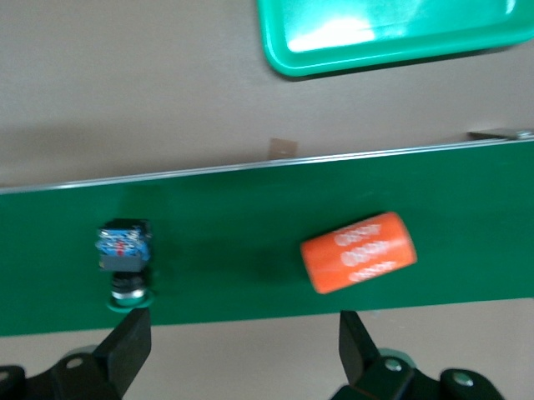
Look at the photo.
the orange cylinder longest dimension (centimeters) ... 8.5
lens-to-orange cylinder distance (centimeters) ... 25.6
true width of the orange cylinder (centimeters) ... 4.6
